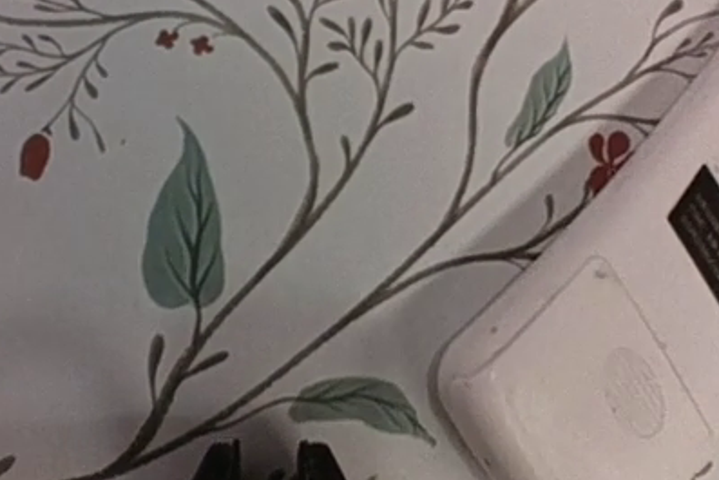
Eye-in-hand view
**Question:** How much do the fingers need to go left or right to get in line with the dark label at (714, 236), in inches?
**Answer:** Right 3.3 in.

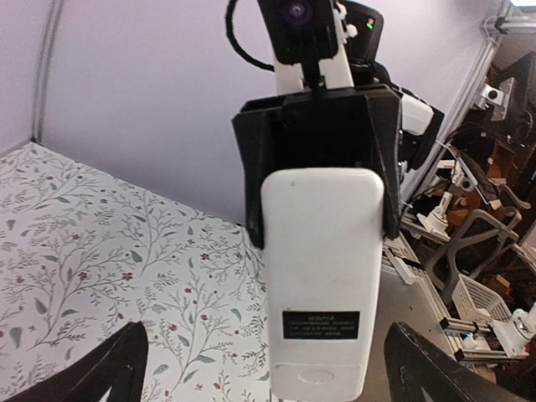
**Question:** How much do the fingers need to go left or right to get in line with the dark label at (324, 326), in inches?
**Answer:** Right 1.1 in.

